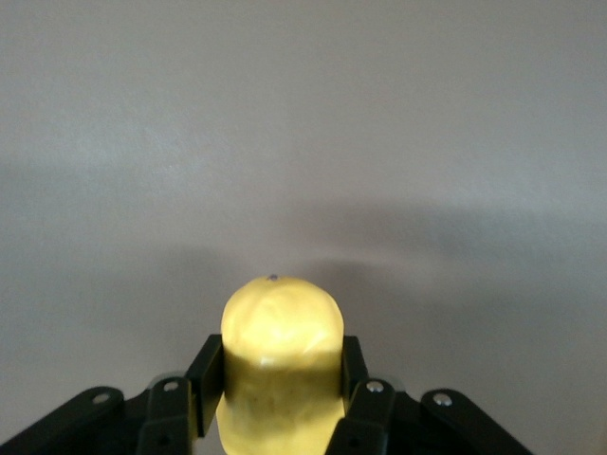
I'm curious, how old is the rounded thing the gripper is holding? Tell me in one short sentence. I can't tell its age from the photo.
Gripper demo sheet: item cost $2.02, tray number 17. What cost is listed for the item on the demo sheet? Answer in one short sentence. The listed item cost is $2.02.
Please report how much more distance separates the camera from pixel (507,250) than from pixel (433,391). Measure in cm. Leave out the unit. 13.7
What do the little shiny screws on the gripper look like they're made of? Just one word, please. Metal
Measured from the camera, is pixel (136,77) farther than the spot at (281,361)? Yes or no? Yes
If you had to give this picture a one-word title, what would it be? Gripped
